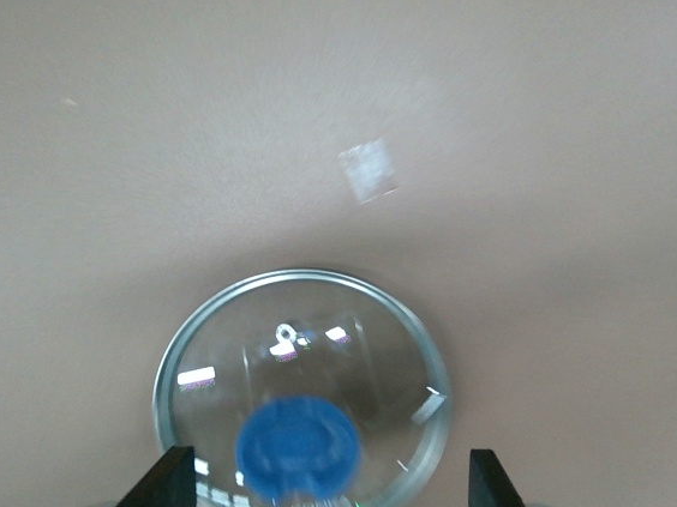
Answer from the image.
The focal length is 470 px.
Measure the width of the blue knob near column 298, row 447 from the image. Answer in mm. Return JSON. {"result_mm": 66}
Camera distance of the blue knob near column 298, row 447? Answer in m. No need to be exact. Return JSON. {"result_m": 0.25}
